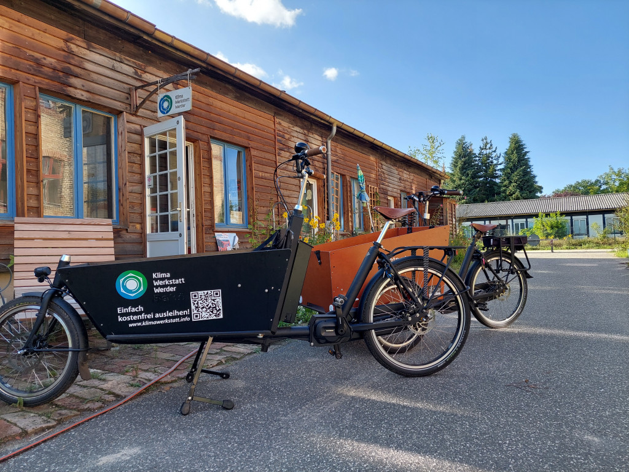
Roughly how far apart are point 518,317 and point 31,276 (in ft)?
16.0

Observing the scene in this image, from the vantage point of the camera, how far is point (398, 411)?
2.30m

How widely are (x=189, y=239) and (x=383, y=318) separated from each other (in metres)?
4.47

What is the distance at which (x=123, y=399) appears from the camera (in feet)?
8.42

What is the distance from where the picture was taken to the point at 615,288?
23.6 ft

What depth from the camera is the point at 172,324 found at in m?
2.38

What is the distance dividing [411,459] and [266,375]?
1.42 meters

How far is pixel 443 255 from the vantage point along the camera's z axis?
10.5 ft

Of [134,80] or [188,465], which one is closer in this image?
[188,465]

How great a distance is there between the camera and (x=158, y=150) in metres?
5.91

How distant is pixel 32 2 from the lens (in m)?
4.66

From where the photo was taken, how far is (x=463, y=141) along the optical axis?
63656 millimetres

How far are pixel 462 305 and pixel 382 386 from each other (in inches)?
31.6

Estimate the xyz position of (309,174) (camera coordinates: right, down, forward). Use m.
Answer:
(-0.03, -0.40, 2.76)

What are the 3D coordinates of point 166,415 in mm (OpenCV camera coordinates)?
(-822, 993, 2350)

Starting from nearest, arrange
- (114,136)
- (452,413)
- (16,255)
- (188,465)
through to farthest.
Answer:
(188,465) → (452,413) → (16,255) → (114,136)

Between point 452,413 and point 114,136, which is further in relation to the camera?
point 114,136

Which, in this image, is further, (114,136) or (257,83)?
(257,83)

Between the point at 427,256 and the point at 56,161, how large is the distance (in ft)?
14.3

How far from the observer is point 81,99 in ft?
16.7

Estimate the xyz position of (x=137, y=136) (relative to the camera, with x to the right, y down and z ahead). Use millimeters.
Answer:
(-2413, -1359, 5770)

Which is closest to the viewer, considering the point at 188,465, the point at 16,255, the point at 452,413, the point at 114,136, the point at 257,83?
the point at 188,465

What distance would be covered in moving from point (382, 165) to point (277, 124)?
562 cm
